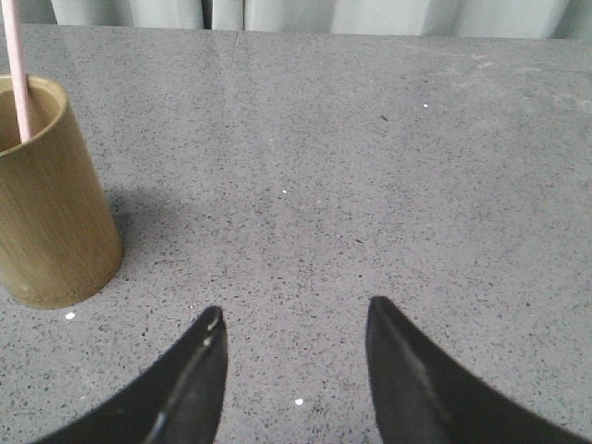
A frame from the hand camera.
1. Order the spot at column 250, row 101 and the spot at column 311, row 402 by distance to the camera: which is closest?
the spot at column 311, row 402
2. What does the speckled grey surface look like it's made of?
Stone, possibly granite
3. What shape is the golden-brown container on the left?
It is roughly a cylinder with an open, round top.
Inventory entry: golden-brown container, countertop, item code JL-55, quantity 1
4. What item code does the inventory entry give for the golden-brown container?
JL-55
5. I want to know how far the cylinder seen at column 46, row 198 is from the camera. In inches, please.
about 9.6 inches
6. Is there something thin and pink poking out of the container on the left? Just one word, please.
Yes
7. Estimate depth: the spot at column 565, row 126. In inches, please.
about 18.7 inches
